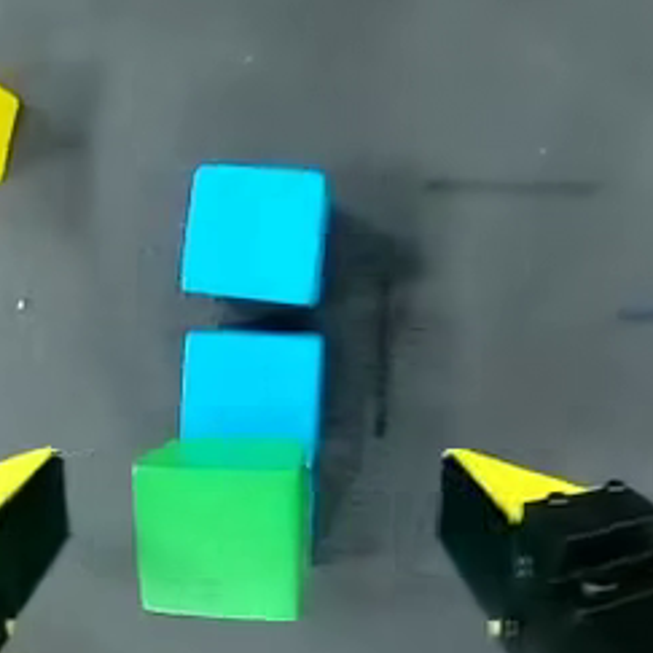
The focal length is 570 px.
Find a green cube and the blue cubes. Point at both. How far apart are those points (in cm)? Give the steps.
Green cube: pixel (227, 528), depth ≈ 9.1 cm
Blue cubes: pixel (253, 232), depth ≈ 12.8 cm
Gap across the image ≈ 5.3 cm
Depth gap = 12.8 - 9.1 = 3.7 cm
Straight-line distance = √(gap across the image² + depth gap²) = √(5.3² + 3.7²) = 6.5 cm
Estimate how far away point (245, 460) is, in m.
0.100
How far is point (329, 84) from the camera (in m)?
0.160
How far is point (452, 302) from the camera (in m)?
0.147
